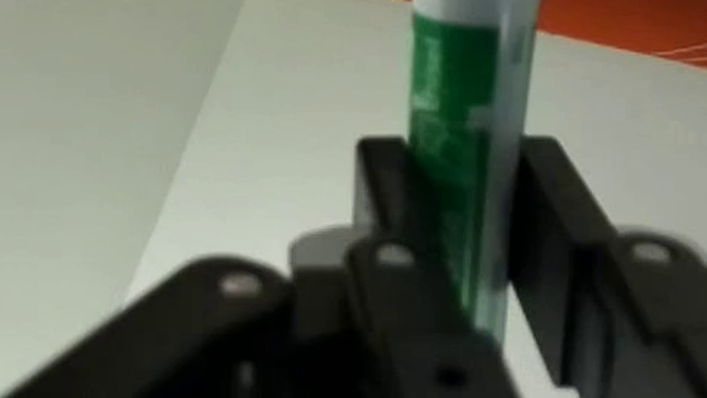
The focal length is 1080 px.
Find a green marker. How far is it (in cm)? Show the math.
Location: (460, 86)
Opposite edges: (408, 103), (524, 113)
Apparent size = √((524 − 408)² + (113 − 103)²) = 116 px
Actual size ≈ 1.6 cm
Depth = focal length × actual size / apparent size = 1080 × 1.6 / 116 = 14.9 cm
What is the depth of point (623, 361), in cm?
11.6
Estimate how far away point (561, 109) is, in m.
1.324
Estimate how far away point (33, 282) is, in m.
1.512
